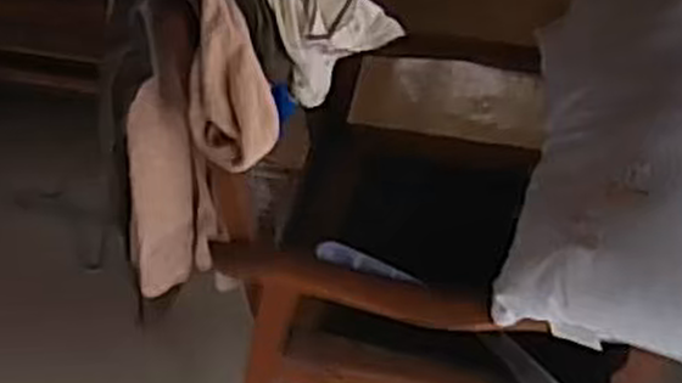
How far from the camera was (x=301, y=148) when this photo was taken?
1608 mm

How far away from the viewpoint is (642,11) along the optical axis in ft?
4.603

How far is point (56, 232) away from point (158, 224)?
0.815m

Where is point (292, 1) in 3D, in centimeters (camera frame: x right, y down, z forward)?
(-5.5, -21.1, 105.3)

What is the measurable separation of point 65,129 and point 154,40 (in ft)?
3.202

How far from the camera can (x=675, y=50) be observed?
136.0cm

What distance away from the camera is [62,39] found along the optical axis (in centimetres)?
198.3

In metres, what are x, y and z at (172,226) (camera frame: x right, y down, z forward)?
(-0.232, 0.049, 1.282)

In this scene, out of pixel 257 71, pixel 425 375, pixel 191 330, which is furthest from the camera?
pixel 191 330

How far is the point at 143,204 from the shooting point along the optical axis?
4.032ft

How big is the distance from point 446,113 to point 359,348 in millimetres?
708

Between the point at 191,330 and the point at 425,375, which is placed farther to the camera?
the point at 191,330

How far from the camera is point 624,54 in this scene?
1424 millimetres

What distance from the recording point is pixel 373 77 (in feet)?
6.637

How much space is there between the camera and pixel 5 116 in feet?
6.829

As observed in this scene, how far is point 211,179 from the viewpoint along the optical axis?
1.290m

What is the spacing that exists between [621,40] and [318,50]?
0.530m

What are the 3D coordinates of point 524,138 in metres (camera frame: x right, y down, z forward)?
(0.335, -0.102, 1.878)

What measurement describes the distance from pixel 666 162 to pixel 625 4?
36.0 centimetres

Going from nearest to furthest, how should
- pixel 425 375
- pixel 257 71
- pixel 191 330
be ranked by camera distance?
pixel 257 71 → pixel 425 375 → pixel 191 330

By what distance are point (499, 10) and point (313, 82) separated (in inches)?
38.83
